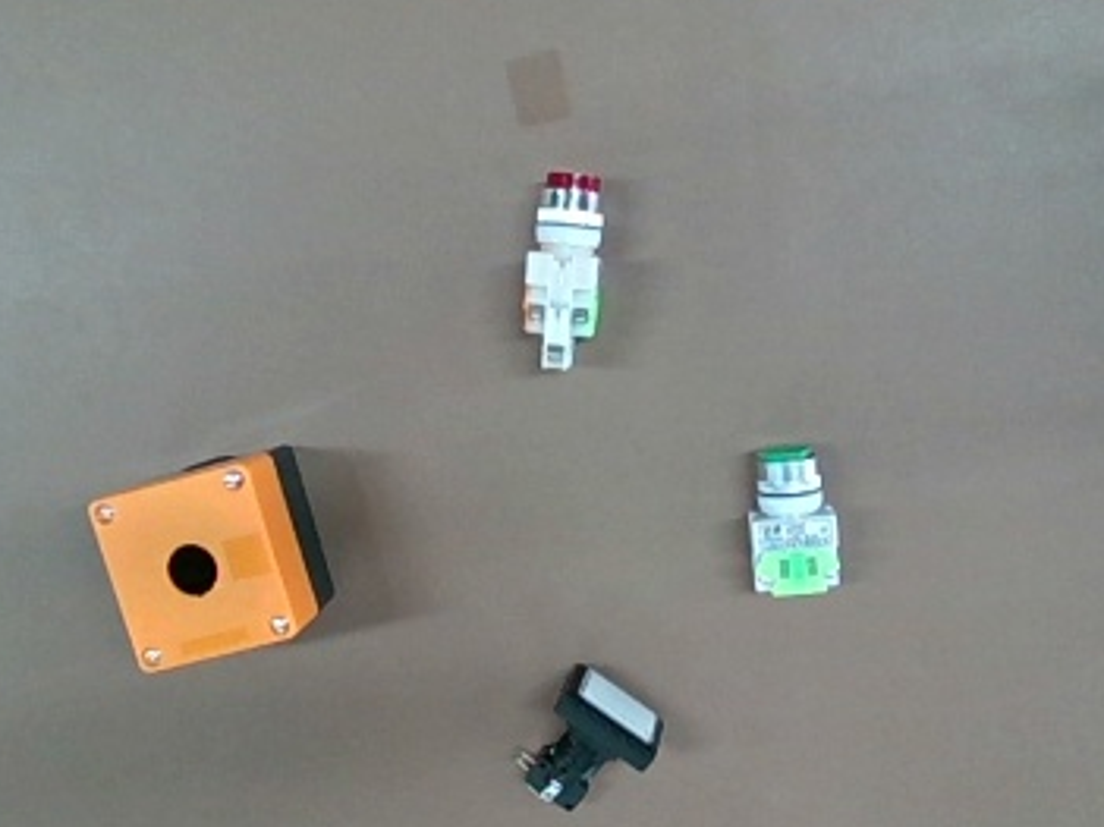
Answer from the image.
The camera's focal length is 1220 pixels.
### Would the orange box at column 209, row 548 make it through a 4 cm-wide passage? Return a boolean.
false

